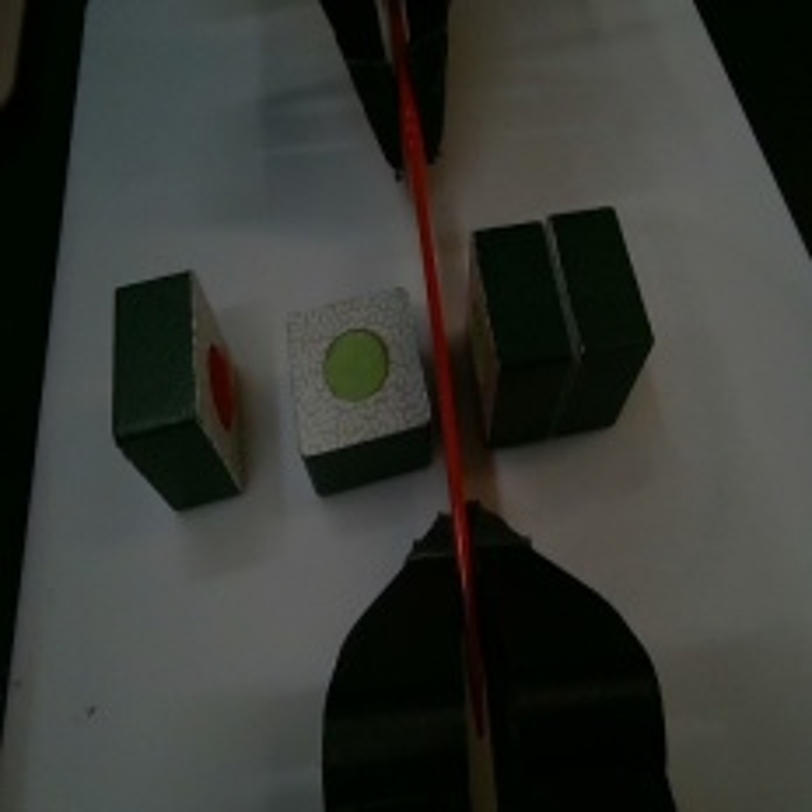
[INFO] the sushi roll real width (millimetres): 32
[INFO] distance from the white cutting board near (719, 666) to the sushi roll near (355, 379) (millimetres): 110
